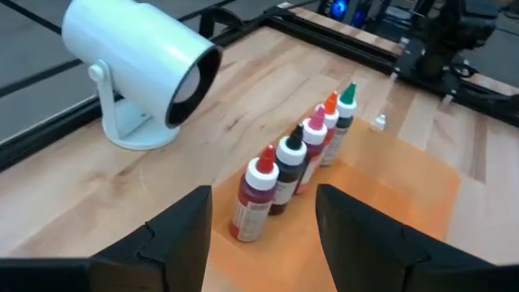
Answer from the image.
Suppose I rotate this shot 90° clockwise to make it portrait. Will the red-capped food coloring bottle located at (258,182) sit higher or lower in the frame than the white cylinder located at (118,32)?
Lower

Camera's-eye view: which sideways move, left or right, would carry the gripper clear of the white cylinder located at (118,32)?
Right

